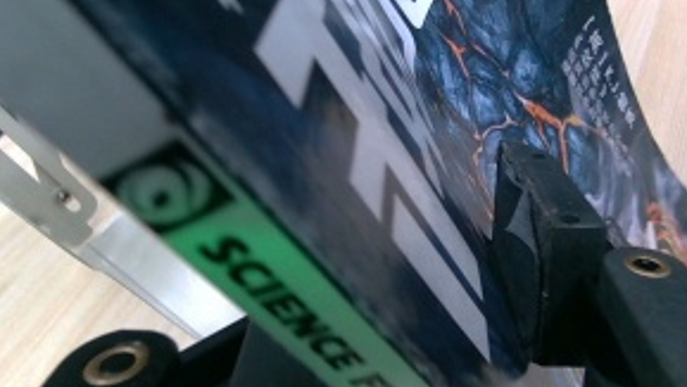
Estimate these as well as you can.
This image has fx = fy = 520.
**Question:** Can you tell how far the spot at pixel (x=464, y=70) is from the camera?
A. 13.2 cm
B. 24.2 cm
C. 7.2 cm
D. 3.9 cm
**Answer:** A.

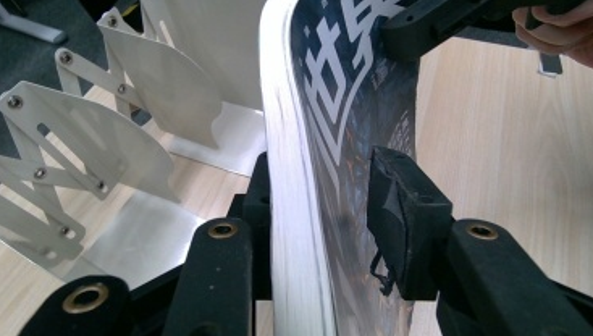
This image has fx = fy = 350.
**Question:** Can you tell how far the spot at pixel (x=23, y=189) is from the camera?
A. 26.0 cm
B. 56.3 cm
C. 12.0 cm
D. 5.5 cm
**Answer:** A.

